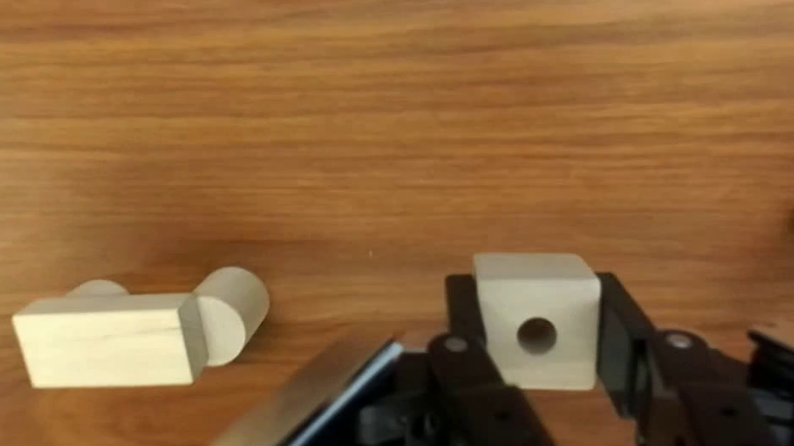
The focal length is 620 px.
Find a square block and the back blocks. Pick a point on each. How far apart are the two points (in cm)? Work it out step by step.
Square block: pixel (540, 357), depth ≈ 16.3 cm
Back blocks: pixel (110, 347), depth ≈ 21.3 cm
Gap in the image plane ≈ 13.8 cm
Depth gap = 21.3 - 16.3 = 5.0 cm
Straight-line distance = sqrt(gap in the image plane^2 + depth gap^2) = sqrt(13.8^2 + 5.0^2) = 14.7 cm
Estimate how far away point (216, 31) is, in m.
0.221
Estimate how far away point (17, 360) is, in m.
0.274
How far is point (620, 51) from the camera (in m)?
0.213
